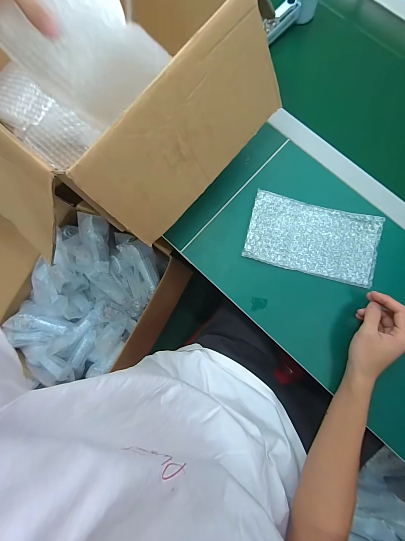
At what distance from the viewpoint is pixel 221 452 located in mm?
393

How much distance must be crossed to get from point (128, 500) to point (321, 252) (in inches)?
16.94

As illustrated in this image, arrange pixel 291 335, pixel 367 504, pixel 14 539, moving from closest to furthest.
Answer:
pixel 14 539 < pixel 291 335 < pixel 367 504

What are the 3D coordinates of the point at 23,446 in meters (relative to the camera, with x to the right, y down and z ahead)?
(-0.116, 0.114, 0.178)

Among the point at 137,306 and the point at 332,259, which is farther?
the point at 137,306

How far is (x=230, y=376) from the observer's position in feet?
1.579

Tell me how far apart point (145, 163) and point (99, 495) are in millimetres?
323

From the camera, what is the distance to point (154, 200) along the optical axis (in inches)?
14.84

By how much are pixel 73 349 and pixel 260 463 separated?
63.1 cm

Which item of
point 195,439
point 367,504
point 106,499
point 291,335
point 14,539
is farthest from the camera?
point 367,504

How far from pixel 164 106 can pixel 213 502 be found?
41.9cm

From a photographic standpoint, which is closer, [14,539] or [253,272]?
[14,539]

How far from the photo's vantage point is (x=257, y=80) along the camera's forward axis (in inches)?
14.89

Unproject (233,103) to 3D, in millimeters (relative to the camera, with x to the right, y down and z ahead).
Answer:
(43, -235, 376)

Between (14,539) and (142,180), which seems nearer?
(14,539)

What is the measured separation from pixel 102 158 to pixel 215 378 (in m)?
0.389

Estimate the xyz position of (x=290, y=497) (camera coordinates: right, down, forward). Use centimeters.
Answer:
(14.1, 36.3, 43.6)

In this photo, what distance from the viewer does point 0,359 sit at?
23.2cm

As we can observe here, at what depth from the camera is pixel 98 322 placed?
804 mm

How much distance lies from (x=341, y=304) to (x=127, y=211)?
380mm

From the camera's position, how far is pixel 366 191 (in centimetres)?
53.5

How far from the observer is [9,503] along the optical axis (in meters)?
0.145

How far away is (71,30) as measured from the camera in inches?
11.85
